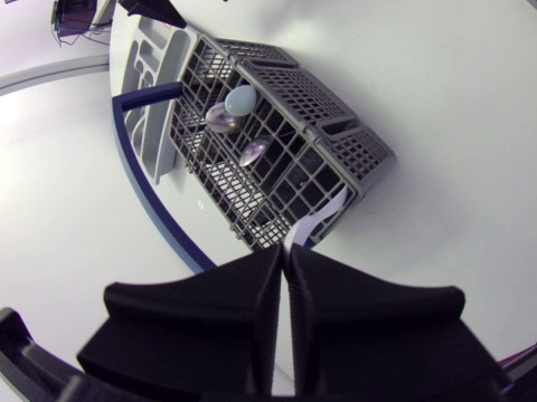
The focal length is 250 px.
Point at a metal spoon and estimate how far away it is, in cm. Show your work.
Location: (256, 149)
Opposite edges: (239, 162), (270, 136)
Size in the image = √((270 - 239)² + (162 - 136)²) = 40 px
Actual size ≈ 3.2 cm
Depth = focal length · actual size / size in the image = 250 · 3.2 / 40 = 20.0 cm
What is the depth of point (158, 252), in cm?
67.3
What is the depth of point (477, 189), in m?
0.209
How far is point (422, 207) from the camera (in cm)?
25.4
